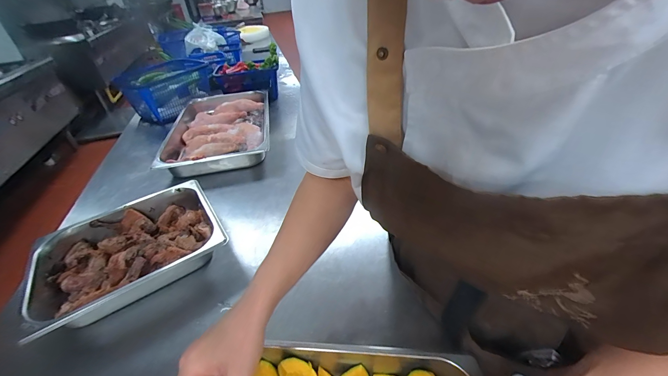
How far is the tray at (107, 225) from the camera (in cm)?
58.1
